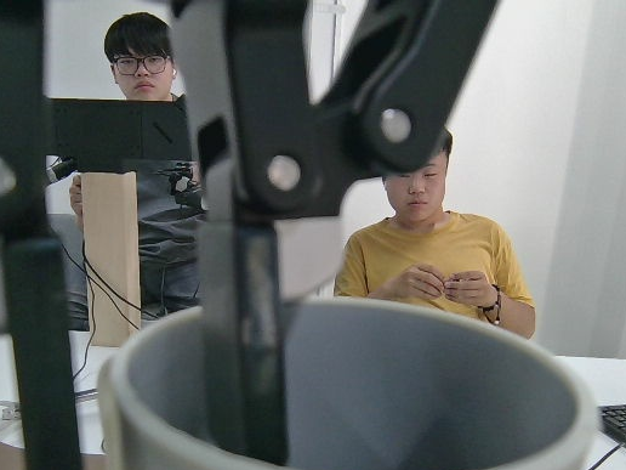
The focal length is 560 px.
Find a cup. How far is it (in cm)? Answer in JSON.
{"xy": [440, 434], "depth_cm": 14.0}
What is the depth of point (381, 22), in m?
0.130
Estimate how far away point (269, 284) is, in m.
0.119
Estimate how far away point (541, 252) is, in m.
2.487
